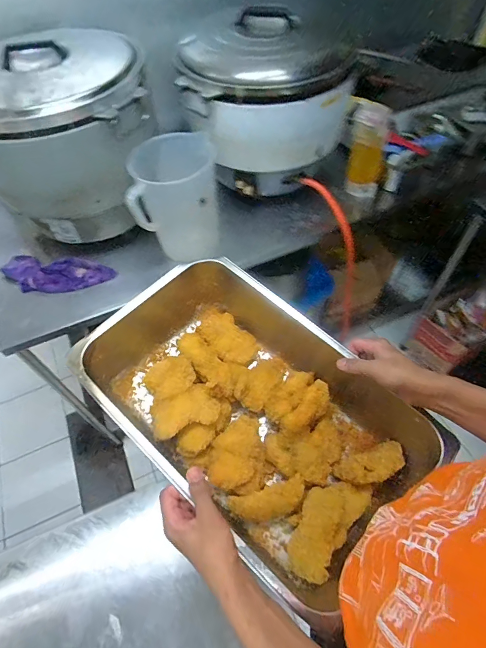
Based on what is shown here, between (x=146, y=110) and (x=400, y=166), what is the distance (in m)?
0.72

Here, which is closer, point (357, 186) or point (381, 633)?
point (381, 633)

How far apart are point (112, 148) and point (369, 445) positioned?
0.80 metres

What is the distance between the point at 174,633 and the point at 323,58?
5.272ft

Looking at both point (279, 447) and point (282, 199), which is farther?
point (282, 199)

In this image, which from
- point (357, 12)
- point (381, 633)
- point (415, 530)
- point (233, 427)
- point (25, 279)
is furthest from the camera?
point (357, 12)

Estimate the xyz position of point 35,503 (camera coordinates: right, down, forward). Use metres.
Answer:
(-0.801, 0.695, 1.478)

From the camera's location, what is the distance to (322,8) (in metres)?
1.10

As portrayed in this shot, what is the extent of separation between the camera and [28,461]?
153.4 cm

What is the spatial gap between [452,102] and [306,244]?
0.65 metres

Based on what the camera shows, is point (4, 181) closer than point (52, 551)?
Yes

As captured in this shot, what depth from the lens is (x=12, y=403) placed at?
5.588 ft

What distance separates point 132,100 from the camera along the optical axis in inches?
32.13

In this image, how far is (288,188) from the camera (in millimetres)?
1099

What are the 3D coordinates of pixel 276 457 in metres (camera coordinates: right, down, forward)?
(0.056, 0.221, 0.633)

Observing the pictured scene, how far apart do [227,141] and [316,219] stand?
339mm

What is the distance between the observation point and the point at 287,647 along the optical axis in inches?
15.96

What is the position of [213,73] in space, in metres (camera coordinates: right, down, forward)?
(-0.067, -0.570, 0.869)

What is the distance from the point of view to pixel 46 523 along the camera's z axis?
143.5 centimetres

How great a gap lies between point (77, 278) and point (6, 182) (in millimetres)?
263

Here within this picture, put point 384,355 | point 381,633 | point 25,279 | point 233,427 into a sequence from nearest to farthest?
point 381,633
point 384,355
point 233,427
point 25,279

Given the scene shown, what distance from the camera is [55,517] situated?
4.754 ft

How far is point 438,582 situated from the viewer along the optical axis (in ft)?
0.84
